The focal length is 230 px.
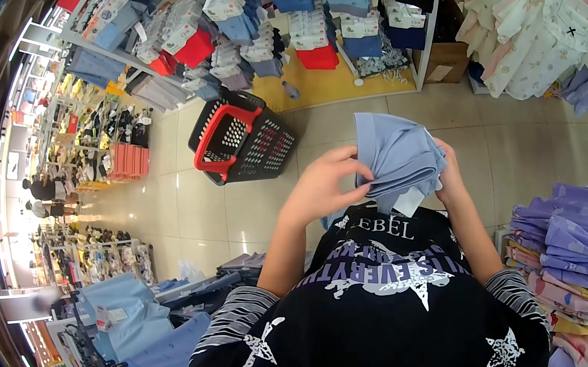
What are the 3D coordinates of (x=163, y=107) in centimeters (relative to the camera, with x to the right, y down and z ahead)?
(-76.3, -43.5, 112.2)

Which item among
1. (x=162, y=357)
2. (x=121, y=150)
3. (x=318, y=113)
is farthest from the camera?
(x=121, y=150)

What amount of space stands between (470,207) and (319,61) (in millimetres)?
721

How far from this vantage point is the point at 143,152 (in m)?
2.105

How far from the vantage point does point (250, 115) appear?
81.3cm

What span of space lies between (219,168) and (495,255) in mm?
890

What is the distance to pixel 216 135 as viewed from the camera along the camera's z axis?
1.280 m

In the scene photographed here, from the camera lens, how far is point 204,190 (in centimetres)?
177.4

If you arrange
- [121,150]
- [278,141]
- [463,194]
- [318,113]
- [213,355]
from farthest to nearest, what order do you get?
[121,150], [318,113], [278,141], [463,194], [213,355]

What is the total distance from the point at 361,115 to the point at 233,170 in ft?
2.393

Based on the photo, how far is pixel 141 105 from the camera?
2.365 meters

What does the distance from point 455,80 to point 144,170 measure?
290.5 centimetres

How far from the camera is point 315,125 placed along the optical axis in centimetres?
140.4

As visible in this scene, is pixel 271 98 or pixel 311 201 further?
pixel 271 98

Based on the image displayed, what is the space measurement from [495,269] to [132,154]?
2.715 m

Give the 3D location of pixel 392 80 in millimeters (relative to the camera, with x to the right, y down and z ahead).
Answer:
(589, -627, 1190)

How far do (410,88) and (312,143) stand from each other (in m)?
0.709

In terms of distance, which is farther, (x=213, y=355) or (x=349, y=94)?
(x=349, y=94)

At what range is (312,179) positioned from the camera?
0.955 feet

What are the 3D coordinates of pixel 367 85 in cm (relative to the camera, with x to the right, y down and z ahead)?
(44.3, -60.3, 125.5)

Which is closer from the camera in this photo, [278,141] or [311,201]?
[311,201]

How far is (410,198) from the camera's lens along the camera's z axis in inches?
12.79

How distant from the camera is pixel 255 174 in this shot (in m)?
1.173
